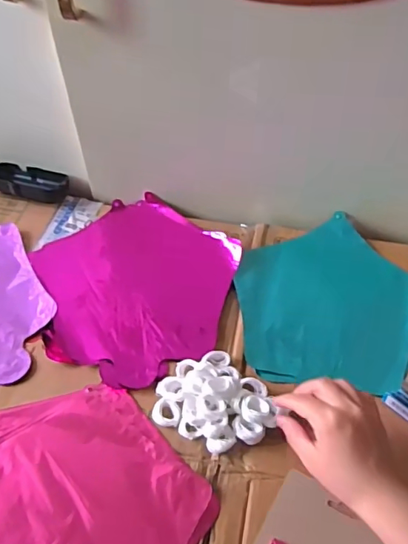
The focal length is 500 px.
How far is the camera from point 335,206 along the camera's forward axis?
2.321 feet

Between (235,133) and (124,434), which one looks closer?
(124,434)

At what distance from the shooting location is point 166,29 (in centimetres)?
64.0

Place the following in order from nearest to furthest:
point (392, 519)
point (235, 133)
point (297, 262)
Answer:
1. point (392, 519)
2. point (297, 262)
3. point (235, 133)

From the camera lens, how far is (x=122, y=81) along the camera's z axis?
2.109 feet

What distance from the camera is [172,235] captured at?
2.163ft

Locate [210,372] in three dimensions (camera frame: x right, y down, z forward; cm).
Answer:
(0.7, 10.2, 49.9)

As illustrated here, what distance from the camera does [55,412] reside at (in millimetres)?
492

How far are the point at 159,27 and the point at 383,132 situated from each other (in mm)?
303

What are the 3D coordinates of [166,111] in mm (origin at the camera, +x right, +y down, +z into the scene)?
(-46, -197, 672)

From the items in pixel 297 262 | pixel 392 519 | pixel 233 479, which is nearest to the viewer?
pixel 392 519

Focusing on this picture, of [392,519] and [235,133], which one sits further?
[235,133]

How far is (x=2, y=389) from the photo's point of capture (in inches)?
20.18

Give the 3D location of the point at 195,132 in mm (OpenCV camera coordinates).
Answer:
(-10, -177, 689)

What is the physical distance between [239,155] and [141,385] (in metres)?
0.35

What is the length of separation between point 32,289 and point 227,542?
358 mm

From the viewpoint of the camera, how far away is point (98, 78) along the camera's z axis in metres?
0.63

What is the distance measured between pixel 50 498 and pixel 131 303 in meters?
0.23

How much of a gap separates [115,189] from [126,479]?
0.39 meters

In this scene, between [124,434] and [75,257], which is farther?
[75,257]

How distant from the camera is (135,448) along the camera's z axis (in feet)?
1.53

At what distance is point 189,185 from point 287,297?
22.0 centimetres

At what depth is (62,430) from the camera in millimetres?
478
